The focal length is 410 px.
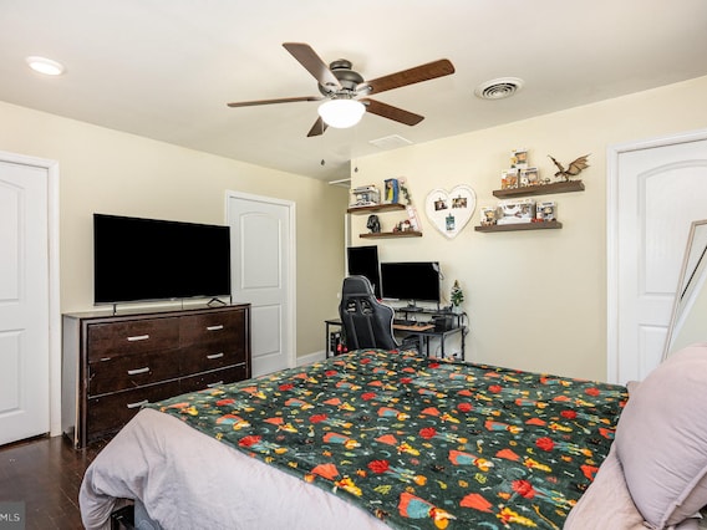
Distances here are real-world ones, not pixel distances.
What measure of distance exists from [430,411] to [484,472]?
18.7 inches

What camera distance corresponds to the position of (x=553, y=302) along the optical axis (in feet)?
11.1

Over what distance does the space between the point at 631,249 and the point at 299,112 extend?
268 centimetres

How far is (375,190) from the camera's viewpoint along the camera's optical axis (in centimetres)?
432

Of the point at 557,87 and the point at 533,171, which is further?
the point at 533,171

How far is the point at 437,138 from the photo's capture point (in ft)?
13.0

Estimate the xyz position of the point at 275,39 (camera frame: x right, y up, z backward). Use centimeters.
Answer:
(-42, 121, -218)

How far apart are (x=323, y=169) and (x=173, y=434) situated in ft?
13.3

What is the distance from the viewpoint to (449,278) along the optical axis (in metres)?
3.96

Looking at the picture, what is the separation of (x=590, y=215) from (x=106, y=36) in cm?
343

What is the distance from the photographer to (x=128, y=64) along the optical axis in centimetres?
239

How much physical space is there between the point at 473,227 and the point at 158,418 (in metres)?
3.11

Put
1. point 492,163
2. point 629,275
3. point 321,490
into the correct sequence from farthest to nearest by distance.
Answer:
point 492,163
point 629,275
point 321,490

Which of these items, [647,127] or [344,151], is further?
[344,151]

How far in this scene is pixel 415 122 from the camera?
2.57m

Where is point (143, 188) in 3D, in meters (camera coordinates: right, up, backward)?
(-1.93, 0.70, -3.68)

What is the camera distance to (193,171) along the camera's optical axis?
4085 mm

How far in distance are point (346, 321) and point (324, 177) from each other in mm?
2566

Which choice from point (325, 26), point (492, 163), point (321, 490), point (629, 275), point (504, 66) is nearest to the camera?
point (321, 490)

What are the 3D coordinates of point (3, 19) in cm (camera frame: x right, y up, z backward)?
(-172, 120, -193)

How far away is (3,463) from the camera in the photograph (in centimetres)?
260

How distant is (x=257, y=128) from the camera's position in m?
3.52

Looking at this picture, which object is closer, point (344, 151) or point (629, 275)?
point (629, 275)
